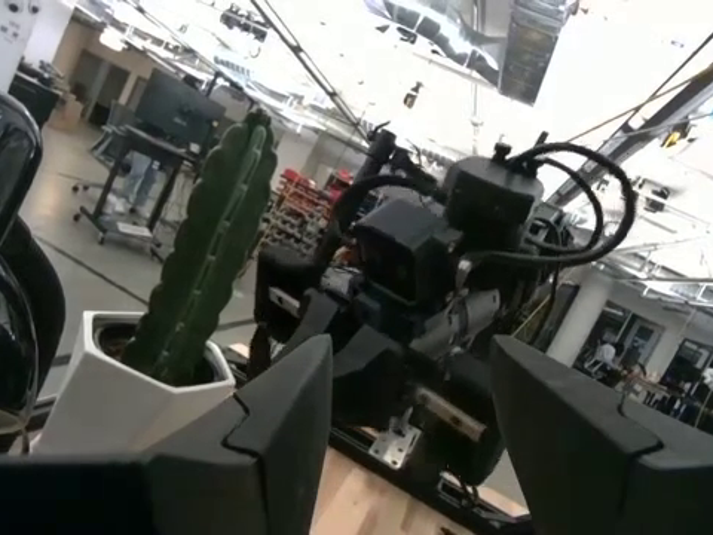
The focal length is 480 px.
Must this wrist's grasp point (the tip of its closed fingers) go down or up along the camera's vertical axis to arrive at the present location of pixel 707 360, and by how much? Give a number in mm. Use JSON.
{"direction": "down", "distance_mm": 828}

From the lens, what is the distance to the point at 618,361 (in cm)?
442.8

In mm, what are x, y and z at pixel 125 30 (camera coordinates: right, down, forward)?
(-2132, -2190, 4496)

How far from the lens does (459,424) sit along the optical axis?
0.804 ft

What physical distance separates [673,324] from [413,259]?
5.068 meters

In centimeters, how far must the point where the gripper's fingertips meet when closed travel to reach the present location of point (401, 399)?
16.0

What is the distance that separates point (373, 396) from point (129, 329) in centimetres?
27.6

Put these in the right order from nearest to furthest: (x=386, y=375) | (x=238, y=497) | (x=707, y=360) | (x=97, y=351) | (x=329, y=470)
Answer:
(x=238, y=497)
(x=386, y=375)
(x=97, y=351)
(x=329, y=470)
(x=707, y=360)

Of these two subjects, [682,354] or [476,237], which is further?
[682,354]

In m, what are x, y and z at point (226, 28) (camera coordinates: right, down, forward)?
(-1.216, -2.235, 4.548)

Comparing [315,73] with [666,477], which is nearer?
[666,477]

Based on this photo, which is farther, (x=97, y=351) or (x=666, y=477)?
(x=97, y=351)

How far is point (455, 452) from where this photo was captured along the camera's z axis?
0.831 feet

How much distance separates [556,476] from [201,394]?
0.372m

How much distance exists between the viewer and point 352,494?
609 mm

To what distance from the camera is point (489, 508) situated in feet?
2.231

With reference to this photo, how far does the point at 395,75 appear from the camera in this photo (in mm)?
4334

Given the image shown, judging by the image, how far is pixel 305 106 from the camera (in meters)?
4.677

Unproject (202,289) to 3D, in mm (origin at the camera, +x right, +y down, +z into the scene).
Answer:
(-128, 18, 406)

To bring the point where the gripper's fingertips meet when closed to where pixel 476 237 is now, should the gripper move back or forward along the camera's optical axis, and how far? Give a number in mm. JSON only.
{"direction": "forward", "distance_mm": 194}

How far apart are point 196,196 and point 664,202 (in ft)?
14.977

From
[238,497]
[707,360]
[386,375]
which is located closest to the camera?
[238,497]

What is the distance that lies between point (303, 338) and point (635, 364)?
4.991 metres

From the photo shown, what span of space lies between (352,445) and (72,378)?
1.408 feet

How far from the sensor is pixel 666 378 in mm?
4358

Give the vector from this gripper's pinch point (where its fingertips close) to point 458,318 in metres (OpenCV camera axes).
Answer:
(0.052, 0.013, 0.199)

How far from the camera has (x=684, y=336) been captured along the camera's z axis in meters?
4.341
